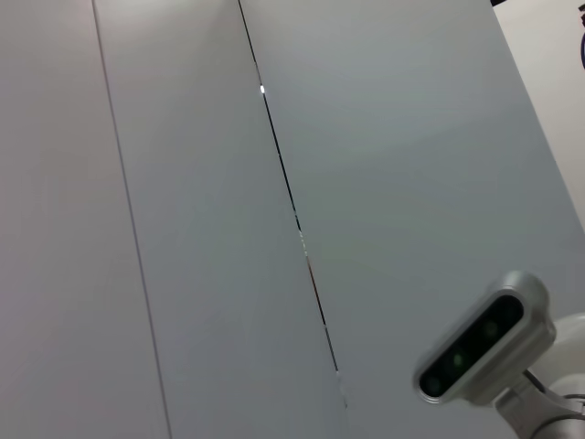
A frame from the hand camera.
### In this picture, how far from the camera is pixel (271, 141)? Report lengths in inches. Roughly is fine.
38 in

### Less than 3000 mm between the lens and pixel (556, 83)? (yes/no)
yes

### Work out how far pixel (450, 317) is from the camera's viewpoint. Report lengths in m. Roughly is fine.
0.85 m

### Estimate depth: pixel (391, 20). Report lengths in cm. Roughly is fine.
91 cm

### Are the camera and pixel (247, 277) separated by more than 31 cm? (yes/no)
yes

